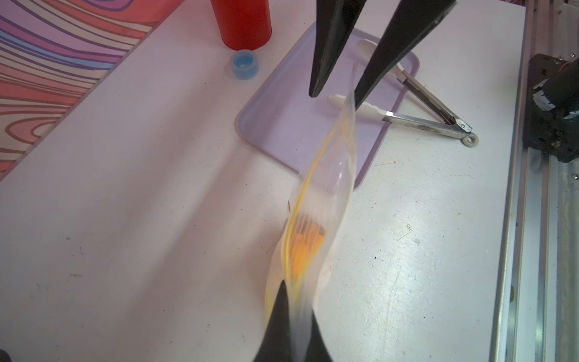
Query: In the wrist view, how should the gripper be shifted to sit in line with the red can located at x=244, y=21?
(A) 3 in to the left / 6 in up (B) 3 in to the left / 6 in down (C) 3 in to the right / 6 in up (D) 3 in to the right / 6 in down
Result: A
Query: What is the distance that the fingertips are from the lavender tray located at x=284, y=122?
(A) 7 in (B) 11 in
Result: B
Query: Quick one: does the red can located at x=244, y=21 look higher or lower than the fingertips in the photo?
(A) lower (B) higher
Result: B
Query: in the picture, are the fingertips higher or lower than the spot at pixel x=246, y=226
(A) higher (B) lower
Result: B
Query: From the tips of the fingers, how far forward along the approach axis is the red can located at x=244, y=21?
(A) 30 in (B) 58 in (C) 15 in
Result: C
